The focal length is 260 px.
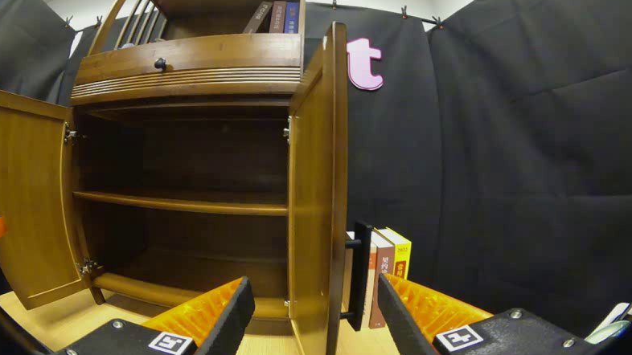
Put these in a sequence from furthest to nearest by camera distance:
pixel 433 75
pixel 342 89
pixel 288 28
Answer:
pixel 433 75 → pixel 288 28 → pixel 342 89

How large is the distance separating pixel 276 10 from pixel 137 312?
3.738 feet

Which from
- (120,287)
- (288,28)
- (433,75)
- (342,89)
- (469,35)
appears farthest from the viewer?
(433,75)

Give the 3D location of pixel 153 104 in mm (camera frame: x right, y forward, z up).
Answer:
(-359, 470, 176)

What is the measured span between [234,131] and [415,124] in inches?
30.72

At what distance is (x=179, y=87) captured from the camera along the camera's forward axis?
1.459 feet

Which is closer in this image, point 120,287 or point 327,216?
point 327,216

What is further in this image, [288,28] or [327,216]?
[288,28]

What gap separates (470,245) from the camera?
3.046ft

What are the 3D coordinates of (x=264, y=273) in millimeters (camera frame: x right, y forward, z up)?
(-160, 765, -351)

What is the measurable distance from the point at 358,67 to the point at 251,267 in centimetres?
102.8

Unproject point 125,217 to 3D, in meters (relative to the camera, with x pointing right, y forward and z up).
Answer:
(-0.647, 0.698, -0.169)

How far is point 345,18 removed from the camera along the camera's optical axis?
1071 millimetres

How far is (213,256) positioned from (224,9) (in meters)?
1.089

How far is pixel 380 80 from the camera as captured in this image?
3.542 feet

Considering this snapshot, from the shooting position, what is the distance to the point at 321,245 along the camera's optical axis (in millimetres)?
230

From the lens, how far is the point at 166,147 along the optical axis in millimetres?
800

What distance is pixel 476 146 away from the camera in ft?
3.051

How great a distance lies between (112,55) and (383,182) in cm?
110.1

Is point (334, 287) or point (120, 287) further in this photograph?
point (120, 287)

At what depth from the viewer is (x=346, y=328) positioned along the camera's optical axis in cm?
59.9

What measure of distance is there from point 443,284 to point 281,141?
3.422 ft

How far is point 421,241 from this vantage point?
109.3 cm
